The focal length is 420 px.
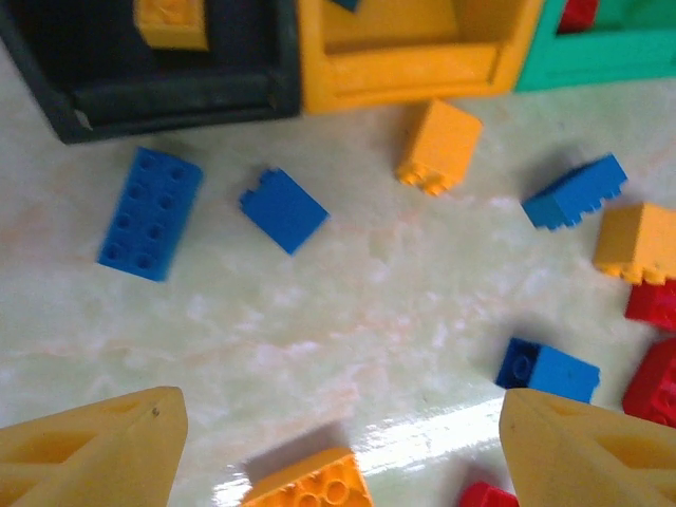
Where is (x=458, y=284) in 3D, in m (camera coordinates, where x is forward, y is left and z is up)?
(0.255, -0.074, -0.019)

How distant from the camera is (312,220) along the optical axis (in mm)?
229

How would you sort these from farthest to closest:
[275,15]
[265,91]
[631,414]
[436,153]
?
[631,414] → [436,153] → [265,91] → [275,15]

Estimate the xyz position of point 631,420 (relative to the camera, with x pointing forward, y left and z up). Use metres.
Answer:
(0.073, -0.052, -0.030)

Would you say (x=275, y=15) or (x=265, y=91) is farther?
(x=265, y=91)

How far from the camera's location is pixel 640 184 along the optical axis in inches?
11.01

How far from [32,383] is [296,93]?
205mm

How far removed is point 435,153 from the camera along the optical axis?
0.740 feet

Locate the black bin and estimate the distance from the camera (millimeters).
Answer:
(169, 100), 199 millimeters

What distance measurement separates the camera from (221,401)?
23.0 cm

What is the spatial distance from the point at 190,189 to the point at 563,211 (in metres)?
0.207

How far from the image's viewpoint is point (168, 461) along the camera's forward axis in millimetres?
86

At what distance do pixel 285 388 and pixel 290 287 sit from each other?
0.057m

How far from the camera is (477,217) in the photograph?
260 mm

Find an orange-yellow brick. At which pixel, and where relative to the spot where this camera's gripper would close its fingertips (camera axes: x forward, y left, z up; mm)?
(312, 483), offset (124, 15, -92)

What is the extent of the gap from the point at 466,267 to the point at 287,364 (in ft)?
0.403

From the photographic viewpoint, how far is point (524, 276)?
0.861ft

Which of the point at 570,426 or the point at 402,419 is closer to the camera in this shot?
the point at 570,426

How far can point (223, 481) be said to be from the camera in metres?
0.228

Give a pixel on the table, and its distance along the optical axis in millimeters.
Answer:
[349,306], 245 millimeters
